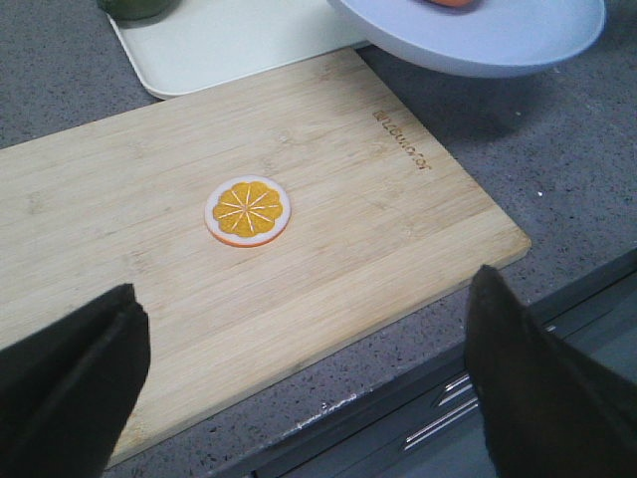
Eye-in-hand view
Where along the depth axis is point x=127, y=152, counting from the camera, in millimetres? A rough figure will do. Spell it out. three hundred fifty-eight millimetres
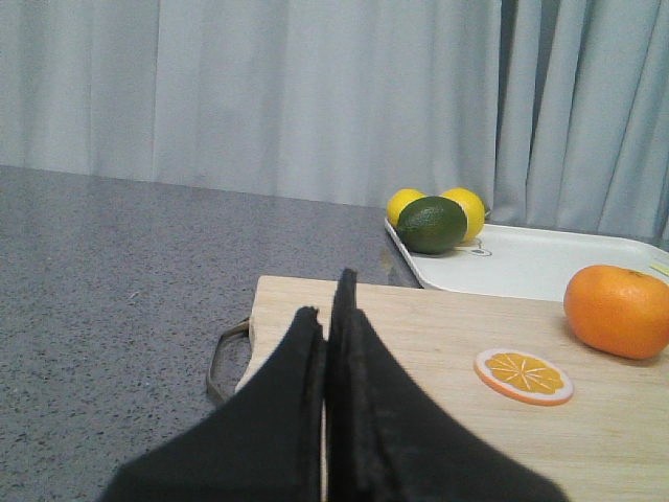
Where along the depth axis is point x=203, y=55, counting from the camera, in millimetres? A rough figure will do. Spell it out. seven hundred fourteen millimetres
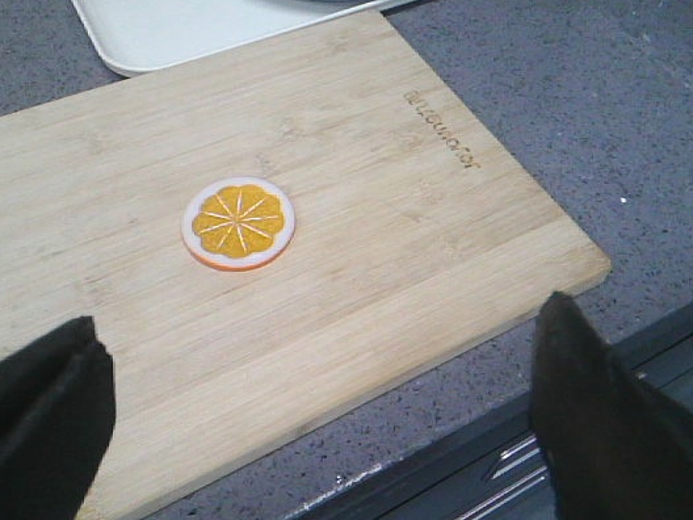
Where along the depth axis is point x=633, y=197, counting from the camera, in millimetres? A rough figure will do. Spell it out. three hundred fifty-nine millimetres
